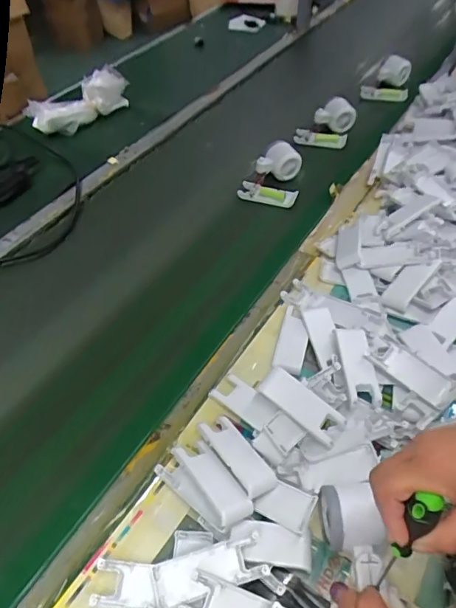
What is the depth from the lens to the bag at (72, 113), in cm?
99.2
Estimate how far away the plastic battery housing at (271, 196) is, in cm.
84.0
